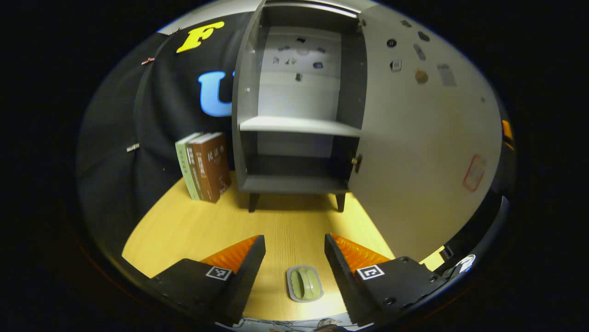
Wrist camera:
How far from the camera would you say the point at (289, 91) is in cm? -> 56.8
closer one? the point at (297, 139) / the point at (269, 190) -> point at (269, 190)
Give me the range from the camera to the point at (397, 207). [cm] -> 22.9
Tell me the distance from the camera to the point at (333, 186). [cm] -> 44.8
